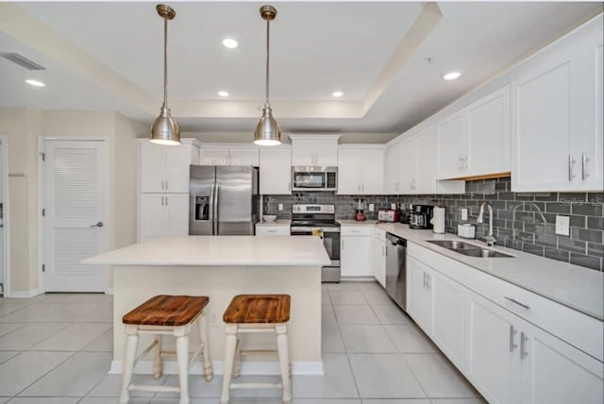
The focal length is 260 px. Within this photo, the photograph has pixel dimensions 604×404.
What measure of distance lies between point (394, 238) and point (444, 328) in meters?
1.21

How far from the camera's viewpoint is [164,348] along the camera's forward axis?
2.07 meters

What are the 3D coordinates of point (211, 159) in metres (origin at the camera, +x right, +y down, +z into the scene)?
(-1.46, -0.68, 4.30)

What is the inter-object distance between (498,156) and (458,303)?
3.67 ft

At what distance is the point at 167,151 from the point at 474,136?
391cm

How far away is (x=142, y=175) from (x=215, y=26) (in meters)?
2.73

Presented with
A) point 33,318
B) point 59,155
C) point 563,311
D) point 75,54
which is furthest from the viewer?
point 59,155

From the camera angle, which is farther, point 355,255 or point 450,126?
point 355,255

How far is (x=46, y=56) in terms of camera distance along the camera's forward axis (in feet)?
7.13

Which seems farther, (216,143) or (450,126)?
(216,143)

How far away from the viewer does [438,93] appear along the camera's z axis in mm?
2881

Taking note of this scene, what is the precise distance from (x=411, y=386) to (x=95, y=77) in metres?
3.94

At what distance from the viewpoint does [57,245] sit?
3.57m

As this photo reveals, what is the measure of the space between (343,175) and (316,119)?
1.07 metres

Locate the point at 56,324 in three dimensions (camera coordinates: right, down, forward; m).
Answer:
(-2.57, 1.28, 2.76)

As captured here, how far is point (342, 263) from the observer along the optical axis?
4.07 m

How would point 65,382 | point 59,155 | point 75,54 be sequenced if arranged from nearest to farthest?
point 65,382 < point 75,54 < point 59,155

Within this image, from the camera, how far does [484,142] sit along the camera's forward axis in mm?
2113

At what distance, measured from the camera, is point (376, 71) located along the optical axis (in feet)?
9.14

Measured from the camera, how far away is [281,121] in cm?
386

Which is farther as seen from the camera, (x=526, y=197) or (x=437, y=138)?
(x=437, y=138)

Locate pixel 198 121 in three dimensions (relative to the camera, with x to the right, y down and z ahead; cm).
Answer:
(-154, -120, 394)

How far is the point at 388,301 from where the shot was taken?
11.1 feet
